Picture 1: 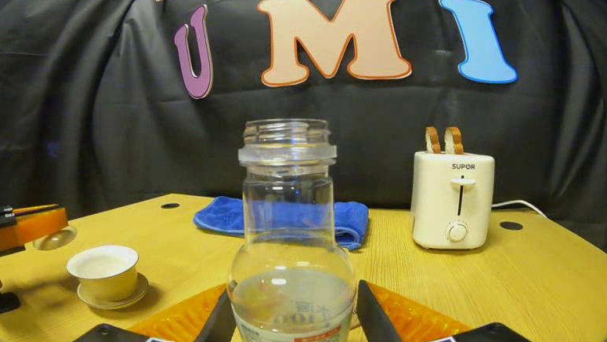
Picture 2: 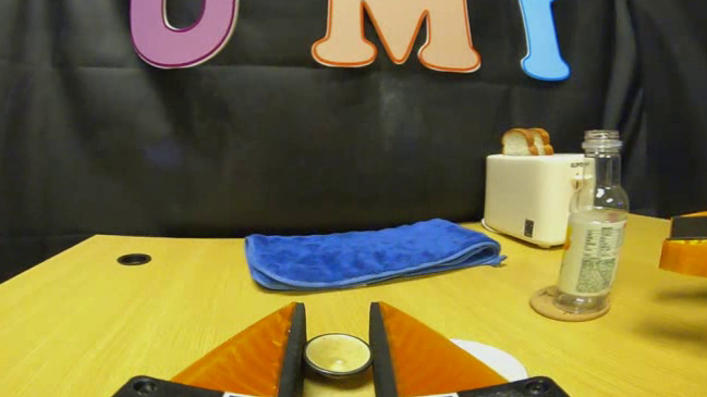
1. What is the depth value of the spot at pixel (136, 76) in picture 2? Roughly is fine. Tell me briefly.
53 cm from the camera.
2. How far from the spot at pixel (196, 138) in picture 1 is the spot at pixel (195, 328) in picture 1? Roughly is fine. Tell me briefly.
It comes to 74 cm.
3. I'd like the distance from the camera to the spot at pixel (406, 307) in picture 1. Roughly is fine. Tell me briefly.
10 cm, roughly.
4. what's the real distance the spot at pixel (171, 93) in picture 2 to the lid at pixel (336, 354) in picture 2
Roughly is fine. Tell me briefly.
I get 63 cm.
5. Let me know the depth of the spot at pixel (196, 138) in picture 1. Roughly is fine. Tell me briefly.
Maybe 74 cm.
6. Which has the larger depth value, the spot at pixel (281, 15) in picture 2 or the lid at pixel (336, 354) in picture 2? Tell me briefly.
The spot at pixel (281, 15) in picture 2 is more distant.
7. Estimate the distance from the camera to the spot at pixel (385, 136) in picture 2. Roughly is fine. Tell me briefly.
Looks like 67 cm.
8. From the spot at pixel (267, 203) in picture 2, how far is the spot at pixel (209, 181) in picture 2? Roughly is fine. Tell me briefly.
Roughly 13 cm.
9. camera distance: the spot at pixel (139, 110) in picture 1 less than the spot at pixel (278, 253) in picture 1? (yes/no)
No.
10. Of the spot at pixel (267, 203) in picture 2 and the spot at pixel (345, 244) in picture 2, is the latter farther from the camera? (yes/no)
No.
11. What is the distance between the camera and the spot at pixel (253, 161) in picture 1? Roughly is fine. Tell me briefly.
Around 9 cm.
